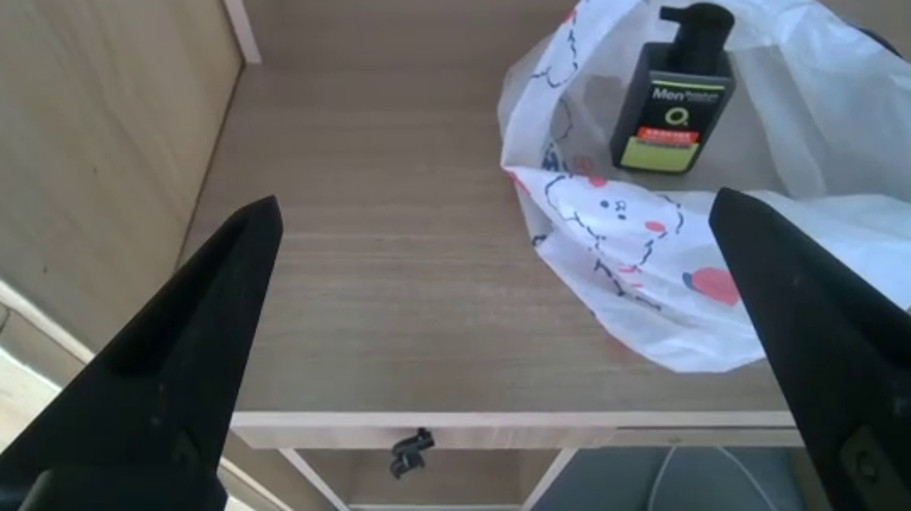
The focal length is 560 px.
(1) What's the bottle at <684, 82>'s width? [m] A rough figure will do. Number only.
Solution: 0.07
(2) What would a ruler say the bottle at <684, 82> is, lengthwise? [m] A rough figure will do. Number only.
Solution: 0.13
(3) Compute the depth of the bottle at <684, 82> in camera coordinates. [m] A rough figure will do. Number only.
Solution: 0.38
